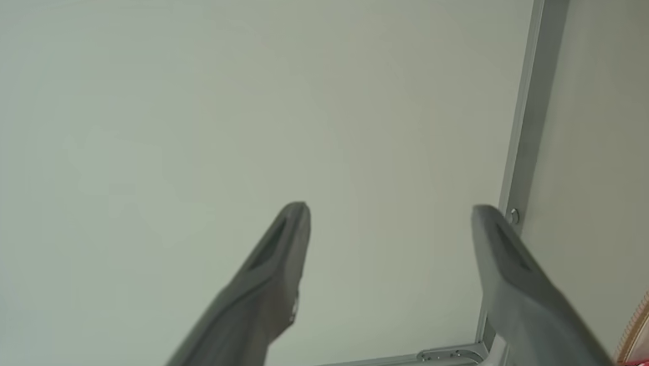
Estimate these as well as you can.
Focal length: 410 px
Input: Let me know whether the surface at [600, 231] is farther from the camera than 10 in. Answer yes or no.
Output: Yes
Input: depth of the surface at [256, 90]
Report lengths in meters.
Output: The surface at [256, 90] sits 0.687 m from the camera.
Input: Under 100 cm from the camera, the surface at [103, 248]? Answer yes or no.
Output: Yes
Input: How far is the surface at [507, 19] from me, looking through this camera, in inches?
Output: The range from the camera to the surface at [507, 19] is 24.9 in.
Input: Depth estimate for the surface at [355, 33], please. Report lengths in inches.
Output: Measured from the camera, the surface at [355, 33] is 25.6 in away.
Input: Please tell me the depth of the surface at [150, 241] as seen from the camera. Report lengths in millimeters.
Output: The surface at [150, 241] appears at a camera distance of 799 mm.
